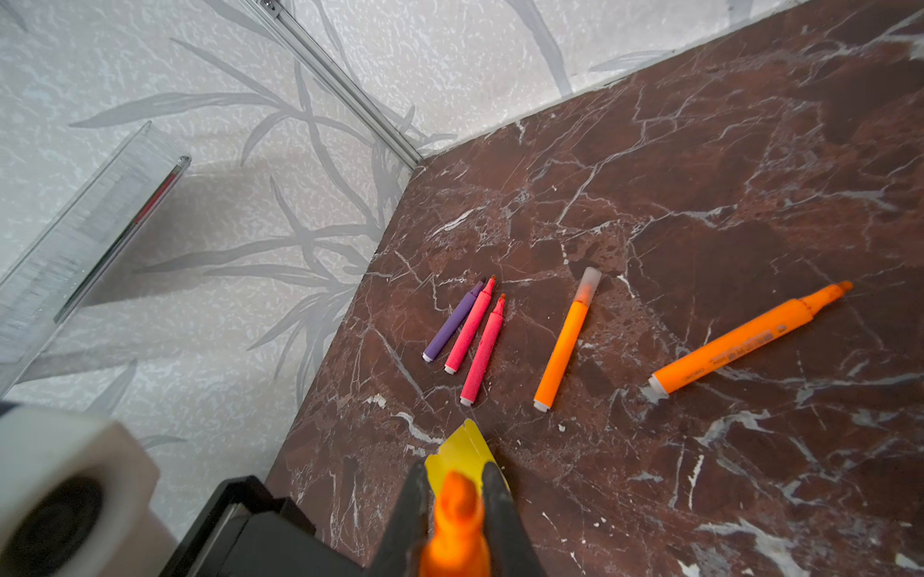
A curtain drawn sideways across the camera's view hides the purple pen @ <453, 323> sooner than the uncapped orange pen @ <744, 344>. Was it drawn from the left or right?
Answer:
Left.
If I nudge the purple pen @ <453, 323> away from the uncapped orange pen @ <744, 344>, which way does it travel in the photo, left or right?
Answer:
Left.
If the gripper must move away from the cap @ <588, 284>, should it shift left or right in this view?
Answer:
Left.
